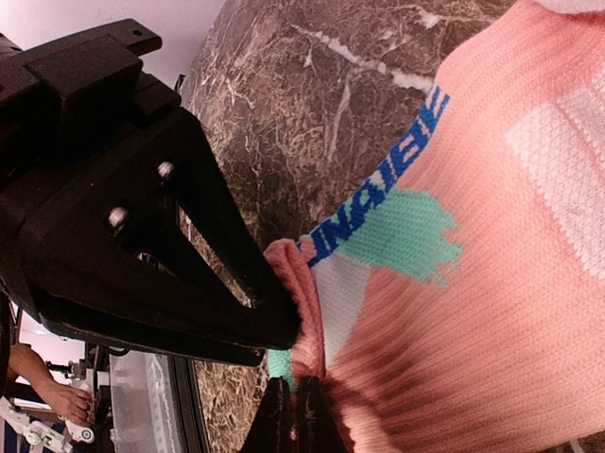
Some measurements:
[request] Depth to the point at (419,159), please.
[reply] Approx. 3.1 in.
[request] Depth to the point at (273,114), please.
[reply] Approx. 6.5 in.
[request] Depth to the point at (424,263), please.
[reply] Approx. 2.8 in.
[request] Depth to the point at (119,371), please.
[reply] Approx. 17.4 in.
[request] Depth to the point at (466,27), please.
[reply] Approx. 3.0 in.
